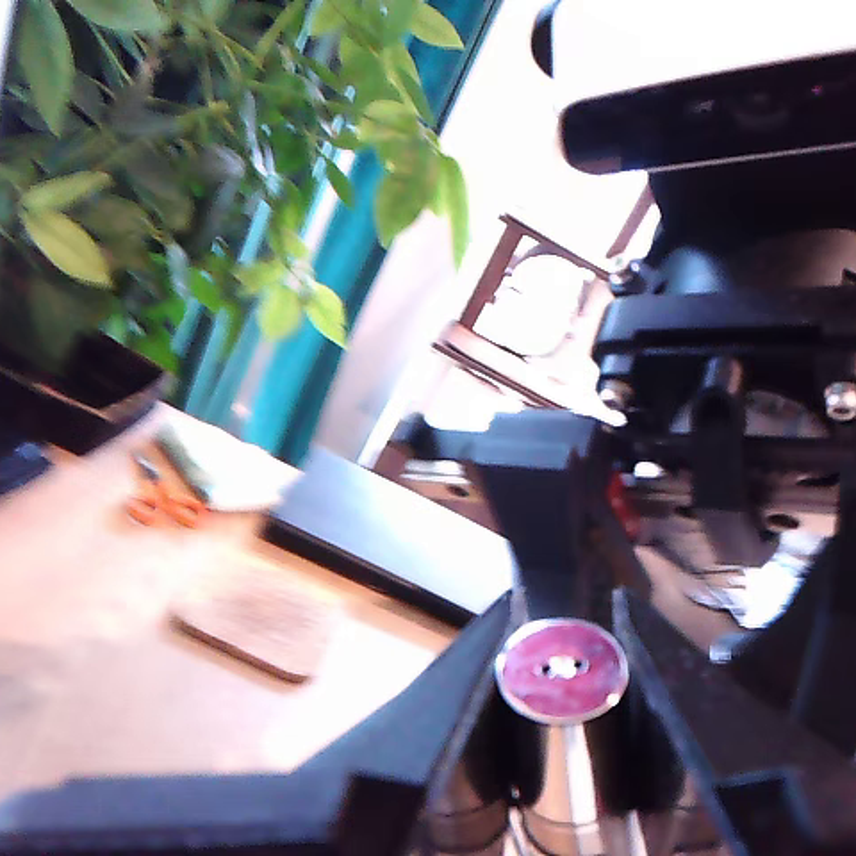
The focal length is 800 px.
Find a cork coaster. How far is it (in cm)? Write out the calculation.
Pixel: (259, 614)
Edges: (194, 583), (326, 645)
Size in the image = sqrt((326 - 194)^2 + (645 - 583)^2) = 146 px
Physical size ≈ 9.7 cm
Depth = focal length * physical size / size in the image = 800 * 9.7 / 146 = 53.2 cm
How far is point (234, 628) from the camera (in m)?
0.523
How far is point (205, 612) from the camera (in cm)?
52.2
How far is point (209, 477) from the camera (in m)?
0.645
